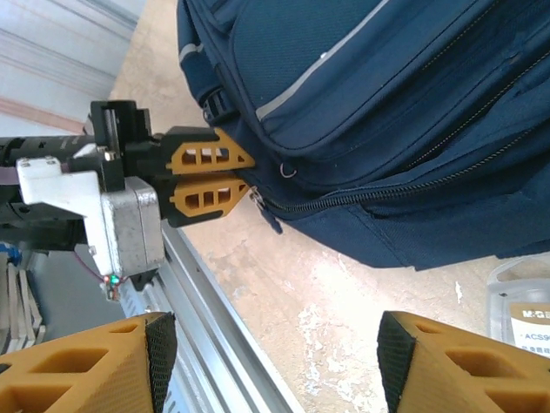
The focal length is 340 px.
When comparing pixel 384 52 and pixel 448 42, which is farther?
pixel 384 52

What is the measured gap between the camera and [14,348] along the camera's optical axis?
594 mm

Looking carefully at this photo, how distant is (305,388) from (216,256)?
0.15 metres

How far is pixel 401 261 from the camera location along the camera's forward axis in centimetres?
17.6

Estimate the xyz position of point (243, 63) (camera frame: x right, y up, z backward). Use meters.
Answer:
(-0.024, 0.108, -0.258)

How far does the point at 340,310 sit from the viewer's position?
0.24 m

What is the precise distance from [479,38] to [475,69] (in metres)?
0.01

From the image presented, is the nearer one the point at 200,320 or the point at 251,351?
the point at 251,351

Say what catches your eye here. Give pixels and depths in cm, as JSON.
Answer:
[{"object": "bag", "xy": [388, 92], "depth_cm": 16.5}]

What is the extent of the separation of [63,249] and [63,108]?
36.1 cm

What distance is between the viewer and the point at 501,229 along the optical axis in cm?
13.9

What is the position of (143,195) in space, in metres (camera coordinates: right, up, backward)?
(-0.061, 0.005, -0.158)

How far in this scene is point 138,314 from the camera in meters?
0.42

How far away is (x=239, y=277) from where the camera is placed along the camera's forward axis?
31.4 centimetres

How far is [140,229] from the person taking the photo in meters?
0.16

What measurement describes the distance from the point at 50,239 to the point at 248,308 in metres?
0.24

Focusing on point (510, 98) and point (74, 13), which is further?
point (74, 13)

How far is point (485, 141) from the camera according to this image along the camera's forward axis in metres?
0.13
